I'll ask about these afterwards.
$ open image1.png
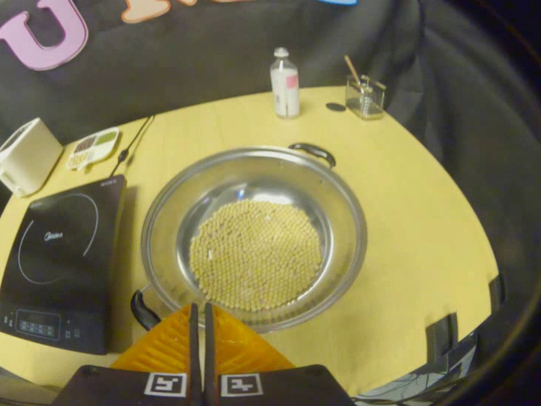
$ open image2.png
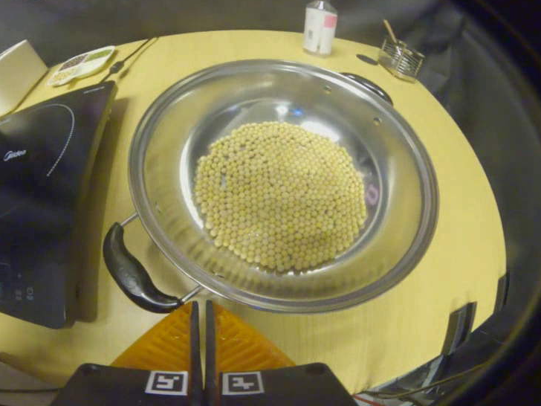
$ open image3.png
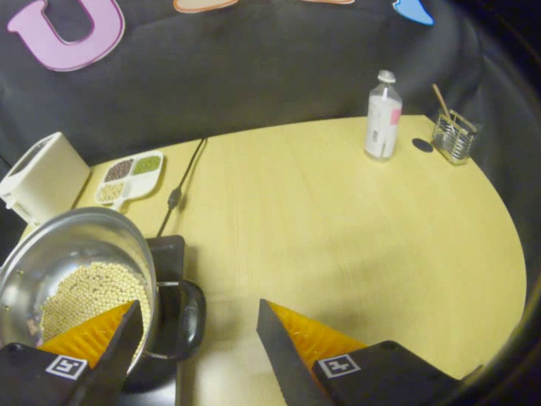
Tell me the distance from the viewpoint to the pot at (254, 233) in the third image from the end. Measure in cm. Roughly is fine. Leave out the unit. 34
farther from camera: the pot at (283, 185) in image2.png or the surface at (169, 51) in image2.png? surface at (169, 51) in image2.png
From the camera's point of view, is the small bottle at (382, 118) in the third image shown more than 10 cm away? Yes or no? Yes.
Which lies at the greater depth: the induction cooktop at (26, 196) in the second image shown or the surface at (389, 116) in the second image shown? surface at (389, 116) in the second image shown
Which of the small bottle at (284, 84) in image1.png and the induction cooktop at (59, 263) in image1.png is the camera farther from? small bottle
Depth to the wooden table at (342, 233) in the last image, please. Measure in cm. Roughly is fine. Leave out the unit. 33
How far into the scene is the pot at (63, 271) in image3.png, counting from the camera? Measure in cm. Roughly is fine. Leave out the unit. 22
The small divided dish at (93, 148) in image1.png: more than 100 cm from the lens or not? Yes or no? No.
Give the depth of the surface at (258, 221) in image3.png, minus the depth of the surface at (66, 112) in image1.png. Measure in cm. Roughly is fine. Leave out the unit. -9
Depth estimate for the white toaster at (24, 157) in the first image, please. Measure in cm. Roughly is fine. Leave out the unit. 34
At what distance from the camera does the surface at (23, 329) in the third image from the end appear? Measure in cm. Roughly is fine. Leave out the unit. 15
